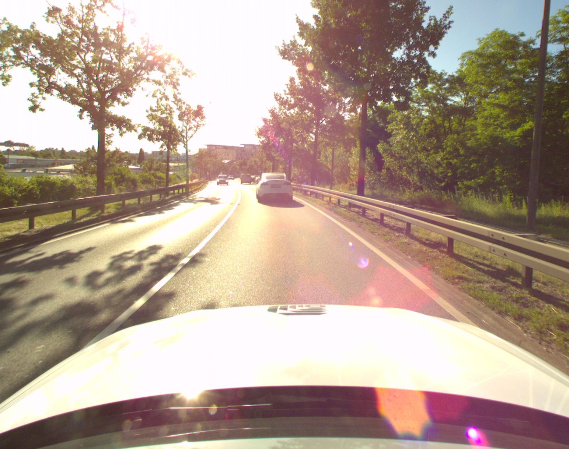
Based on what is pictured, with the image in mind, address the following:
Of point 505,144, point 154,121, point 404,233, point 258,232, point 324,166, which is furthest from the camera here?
point 324,166

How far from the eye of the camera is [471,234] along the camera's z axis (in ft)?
16.7

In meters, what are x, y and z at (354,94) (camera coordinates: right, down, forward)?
(2.87, -5.23, 13.96)

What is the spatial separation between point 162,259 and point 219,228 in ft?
11.3

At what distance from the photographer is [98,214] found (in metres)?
12.9

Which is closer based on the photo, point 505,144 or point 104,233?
point 104,233

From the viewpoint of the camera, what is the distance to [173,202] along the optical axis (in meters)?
19.7

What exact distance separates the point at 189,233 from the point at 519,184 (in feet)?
56.3

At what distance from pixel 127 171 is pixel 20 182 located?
15803mm

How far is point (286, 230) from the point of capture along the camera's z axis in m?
9.51

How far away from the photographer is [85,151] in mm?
29978

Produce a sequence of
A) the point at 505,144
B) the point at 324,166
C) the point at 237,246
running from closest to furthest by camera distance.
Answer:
1. the point at 237,246
2. the point at 505,144
3. the point at 324,166

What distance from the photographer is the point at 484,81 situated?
2206 centimetres

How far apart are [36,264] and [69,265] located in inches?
27.2

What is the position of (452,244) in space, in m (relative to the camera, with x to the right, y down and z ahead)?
(3.25, 0.37, 6.98)

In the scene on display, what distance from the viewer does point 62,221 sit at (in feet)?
36.5

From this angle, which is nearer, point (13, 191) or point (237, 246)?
point (237, 246)

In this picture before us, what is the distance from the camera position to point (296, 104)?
1001 inches

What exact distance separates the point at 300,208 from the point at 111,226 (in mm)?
7520

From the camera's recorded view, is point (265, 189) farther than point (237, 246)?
Yes

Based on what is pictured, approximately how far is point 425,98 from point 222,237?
30479 mm

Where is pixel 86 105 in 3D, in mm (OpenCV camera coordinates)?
(-7115, -4225, 12479)

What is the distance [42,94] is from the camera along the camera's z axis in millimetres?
12620
